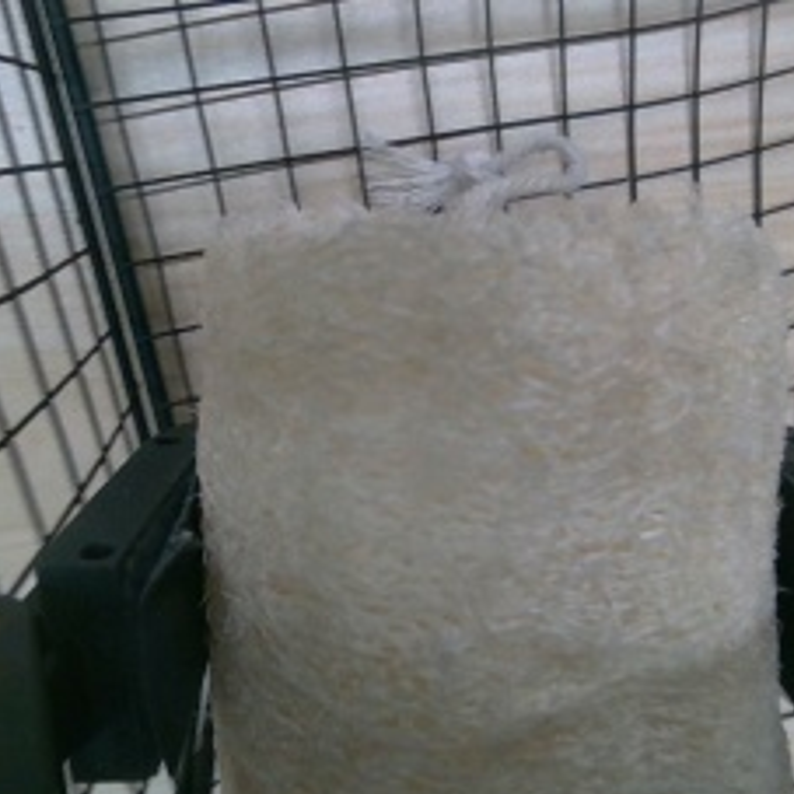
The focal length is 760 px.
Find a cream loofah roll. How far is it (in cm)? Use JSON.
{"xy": [491, 390], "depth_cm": 6.2}
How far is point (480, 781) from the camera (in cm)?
6.5
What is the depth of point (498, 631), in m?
0.06
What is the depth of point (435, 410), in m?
0.06
